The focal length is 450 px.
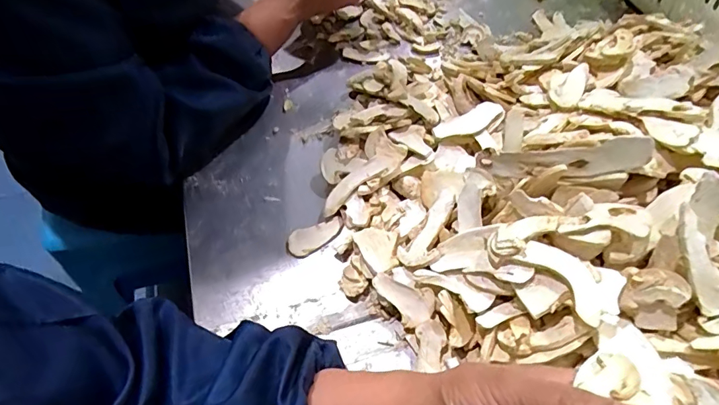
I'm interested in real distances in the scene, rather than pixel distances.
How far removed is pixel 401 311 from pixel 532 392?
149mm

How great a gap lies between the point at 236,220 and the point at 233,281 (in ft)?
0.203

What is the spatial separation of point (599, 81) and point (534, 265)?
0.215m

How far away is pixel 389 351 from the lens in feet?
1.193

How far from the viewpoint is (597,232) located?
1.048ft

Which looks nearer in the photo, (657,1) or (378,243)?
(378,243)

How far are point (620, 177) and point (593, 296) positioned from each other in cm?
9.3

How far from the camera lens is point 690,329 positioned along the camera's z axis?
30.7 cm

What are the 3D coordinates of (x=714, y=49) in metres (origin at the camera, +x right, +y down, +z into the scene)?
(0.310, -0.133, 0.396)

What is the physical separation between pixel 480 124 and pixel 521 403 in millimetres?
282

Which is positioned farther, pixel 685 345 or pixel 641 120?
pixel 641 120

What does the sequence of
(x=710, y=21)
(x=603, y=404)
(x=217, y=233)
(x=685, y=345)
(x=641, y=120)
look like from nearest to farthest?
(x=603, y=404)
(x=685, y=345)
(x=641, y=120)
(x=217, y=233)
(x=710, y=21)

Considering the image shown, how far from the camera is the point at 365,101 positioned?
1.632 ft

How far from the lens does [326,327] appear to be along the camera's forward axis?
14.92 inches

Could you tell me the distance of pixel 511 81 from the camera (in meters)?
0.480

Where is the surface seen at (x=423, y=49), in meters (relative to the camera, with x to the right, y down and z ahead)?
(0.079, -0.188, 0.555)

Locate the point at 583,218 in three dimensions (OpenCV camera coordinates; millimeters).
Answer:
(160, 11, 324)

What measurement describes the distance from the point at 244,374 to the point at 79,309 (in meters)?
0.105

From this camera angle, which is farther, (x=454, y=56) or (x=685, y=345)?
(x=454, y=56)

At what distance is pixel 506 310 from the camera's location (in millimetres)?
345

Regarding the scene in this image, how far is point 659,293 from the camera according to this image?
0.303 metres

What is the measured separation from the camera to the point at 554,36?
1.808ft

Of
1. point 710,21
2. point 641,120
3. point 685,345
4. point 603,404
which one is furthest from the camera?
point 710,21
